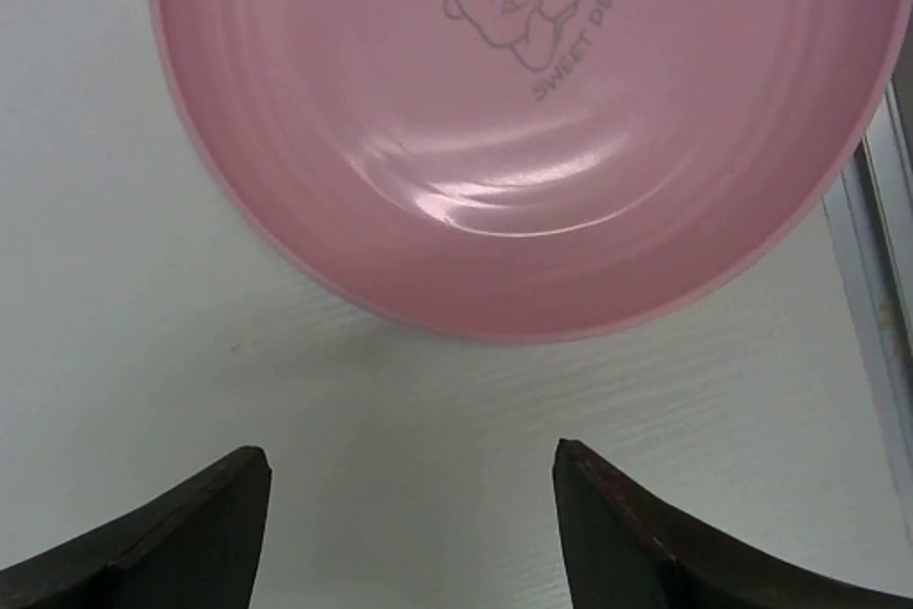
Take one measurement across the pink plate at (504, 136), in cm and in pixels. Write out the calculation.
Physical size ≈ 17.8 cm
Edge pixels: (194, 138), (858, 138)
Size in the image = 858 − 194 = 664 px
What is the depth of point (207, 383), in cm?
22.9
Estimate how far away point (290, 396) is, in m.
0.228
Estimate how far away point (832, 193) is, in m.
0.217
